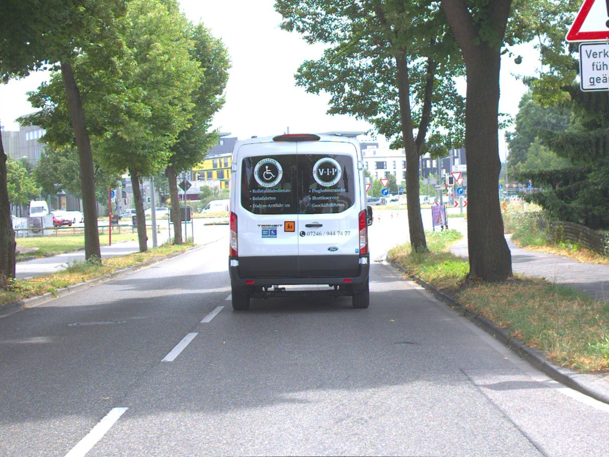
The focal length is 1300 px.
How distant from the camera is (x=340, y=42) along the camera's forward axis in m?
33.8

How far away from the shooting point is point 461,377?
38.0ft

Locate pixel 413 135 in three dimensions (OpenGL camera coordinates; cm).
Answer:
(293, 250, -3510)

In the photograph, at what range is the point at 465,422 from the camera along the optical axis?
923 cm

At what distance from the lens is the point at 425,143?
108ft

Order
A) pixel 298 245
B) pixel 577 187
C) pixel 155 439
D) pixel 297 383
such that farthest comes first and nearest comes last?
pixel 577 187, pixel 298 245, pixel 297 383, pixel 155 439

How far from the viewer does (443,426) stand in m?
8.99

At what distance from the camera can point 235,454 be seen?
806cm

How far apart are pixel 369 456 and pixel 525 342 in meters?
6.00

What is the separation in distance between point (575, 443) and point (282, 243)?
31.6ft

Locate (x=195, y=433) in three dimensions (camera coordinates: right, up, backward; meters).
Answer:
(-0.74, -1.38, -8.86)

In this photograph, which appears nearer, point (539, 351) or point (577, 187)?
point (539, 351)

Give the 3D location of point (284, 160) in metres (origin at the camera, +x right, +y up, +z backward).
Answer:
(-0.28, 0.92, -17.63)

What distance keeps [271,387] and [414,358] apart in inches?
103

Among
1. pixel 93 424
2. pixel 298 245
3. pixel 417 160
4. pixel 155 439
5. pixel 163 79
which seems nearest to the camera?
pixel 155 439

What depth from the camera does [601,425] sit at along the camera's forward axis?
356 inches

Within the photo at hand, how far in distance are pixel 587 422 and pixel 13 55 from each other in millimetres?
15466

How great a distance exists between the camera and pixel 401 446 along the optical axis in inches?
326

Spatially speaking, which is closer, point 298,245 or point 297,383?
point 297,383

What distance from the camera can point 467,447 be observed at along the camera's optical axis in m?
8.20

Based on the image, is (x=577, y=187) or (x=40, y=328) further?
(x=577, y=187)

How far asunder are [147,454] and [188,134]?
39.9 meters

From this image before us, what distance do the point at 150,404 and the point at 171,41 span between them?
3401cm
